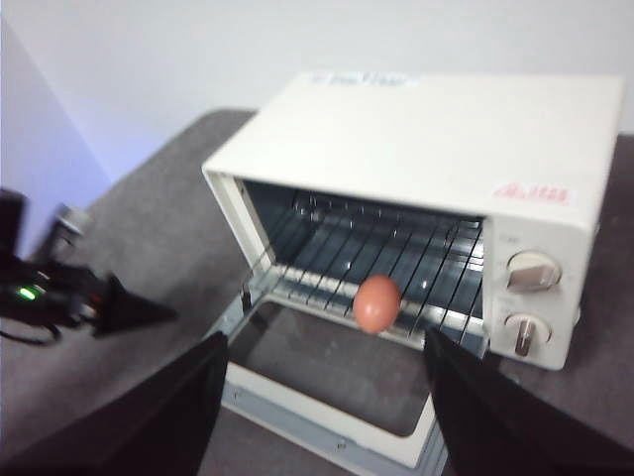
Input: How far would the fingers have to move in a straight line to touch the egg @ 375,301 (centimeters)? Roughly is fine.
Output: around 31 centimetres
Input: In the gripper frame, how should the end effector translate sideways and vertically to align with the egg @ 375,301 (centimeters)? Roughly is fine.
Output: right 5 centimetres and down 14 centimetres
